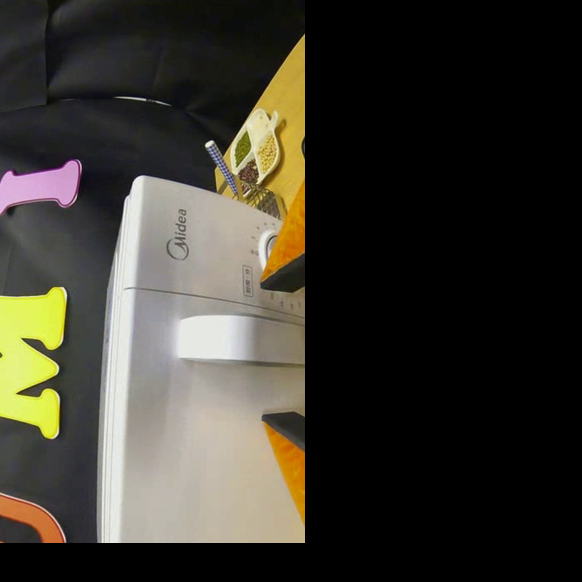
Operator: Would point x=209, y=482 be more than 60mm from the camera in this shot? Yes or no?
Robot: yes
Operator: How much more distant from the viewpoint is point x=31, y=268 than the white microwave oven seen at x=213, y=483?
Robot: 493mm
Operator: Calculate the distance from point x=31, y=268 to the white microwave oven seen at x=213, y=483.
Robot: 631mm
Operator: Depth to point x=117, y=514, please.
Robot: 87mm
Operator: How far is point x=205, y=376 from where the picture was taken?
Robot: 121mm
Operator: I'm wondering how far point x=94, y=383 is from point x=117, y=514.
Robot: 469mm
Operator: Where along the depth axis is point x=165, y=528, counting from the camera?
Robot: 89mm
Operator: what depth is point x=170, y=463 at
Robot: 103mm
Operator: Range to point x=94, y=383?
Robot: 522mm
